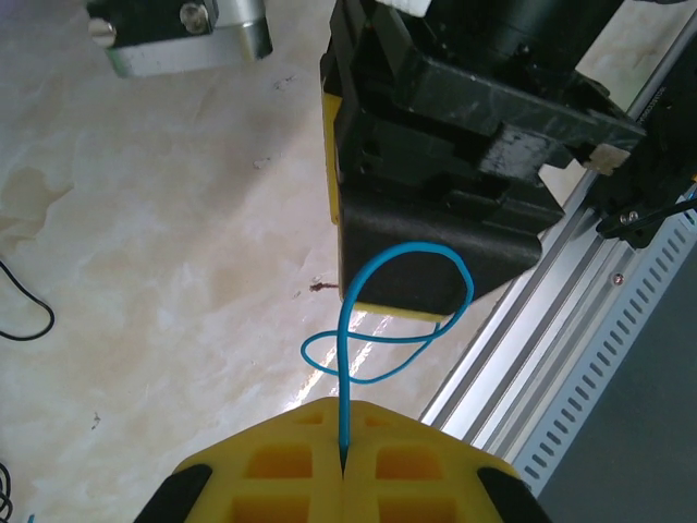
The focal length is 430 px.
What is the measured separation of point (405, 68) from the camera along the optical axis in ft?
0.26

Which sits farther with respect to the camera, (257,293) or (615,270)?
(615,270)

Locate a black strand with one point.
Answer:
[51,314]

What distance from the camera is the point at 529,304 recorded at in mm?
328

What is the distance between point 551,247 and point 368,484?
0.32 m

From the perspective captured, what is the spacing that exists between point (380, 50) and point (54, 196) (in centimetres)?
21.3

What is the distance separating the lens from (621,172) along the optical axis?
337 mm

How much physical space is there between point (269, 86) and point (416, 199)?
0.636ft

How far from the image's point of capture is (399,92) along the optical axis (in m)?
0.08

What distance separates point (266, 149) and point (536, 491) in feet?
1.09

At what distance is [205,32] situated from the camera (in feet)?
0.31

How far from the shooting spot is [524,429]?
1.093 ft

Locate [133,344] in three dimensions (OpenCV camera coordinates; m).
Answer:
(-0.122, 0.047, 0.249)

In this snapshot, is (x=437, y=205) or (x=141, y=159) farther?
(x=141, y=159)

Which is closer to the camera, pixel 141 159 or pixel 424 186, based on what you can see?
pixel 424 186

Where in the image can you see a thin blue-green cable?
(346, 372)

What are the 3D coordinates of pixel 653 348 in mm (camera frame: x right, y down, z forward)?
(273, 72, 370)

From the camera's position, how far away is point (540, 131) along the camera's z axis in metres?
0.09

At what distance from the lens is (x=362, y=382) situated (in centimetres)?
29.0
